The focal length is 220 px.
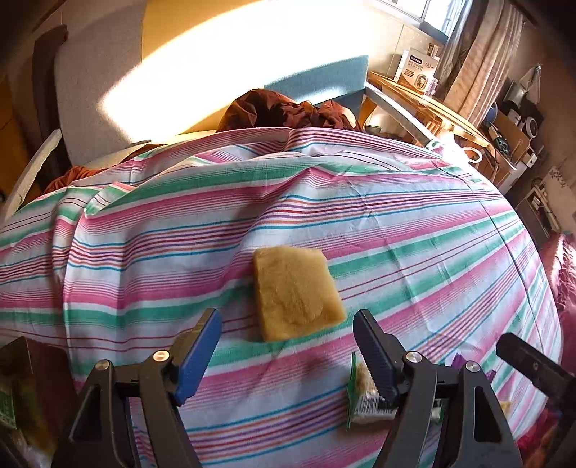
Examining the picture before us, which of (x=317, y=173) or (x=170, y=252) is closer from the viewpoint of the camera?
(x=170, y=252)

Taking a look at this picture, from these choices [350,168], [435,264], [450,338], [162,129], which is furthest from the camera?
[162,129]

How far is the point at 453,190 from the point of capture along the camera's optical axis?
31.6cm

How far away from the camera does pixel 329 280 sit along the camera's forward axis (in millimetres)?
156

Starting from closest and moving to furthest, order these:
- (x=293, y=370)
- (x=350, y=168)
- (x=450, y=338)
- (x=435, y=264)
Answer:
1. (x=293, y=370)
2. (x=450, y=338)
3. (x=435, y=264)
4. (x=350, y=168)

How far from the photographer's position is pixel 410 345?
171mm

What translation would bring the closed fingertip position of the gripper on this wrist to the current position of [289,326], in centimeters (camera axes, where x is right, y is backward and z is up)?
(0.3, -0.8, -1.3)

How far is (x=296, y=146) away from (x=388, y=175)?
0.150 metres

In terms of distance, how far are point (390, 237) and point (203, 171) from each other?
8.31 inches

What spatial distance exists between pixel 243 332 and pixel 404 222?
22.5cm

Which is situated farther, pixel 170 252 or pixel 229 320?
pixel 170 252

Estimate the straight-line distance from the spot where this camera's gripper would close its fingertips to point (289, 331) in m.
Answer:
0.018

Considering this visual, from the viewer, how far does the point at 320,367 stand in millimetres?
154

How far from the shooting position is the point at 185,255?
182 millimetres

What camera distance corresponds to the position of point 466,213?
0.959 ft

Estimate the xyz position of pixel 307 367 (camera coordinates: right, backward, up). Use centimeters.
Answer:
(1.6, -15.3, -8.8)

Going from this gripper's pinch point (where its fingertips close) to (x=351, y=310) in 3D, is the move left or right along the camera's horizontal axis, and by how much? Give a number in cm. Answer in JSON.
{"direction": "right", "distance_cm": 5.7}

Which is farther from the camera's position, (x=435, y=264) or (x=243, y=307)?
(x=435, y=264)

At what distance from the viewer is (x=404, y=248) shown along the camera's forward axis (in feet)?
0.738

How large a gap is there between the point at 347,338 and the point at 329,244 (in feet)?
0.295

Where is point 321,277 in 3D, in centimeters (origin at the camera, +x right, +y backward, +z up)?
(2.5, -15.6, -1.8)

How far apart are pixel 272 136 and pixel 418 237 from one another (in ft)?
0.734

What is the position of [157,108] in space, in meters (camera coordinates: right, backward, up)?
(-0.409, -0.503, 0.456)

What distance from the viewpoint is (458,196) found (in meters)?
0.312

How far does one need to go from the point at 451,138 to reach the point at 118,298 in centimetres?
114.1

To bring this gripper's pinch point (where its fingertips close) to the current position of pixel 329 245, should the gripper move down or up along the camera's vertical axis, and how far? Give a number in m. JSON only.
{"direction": "up", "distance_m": 0.041}

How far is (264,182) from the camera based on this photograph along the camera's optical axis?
8.22 inches
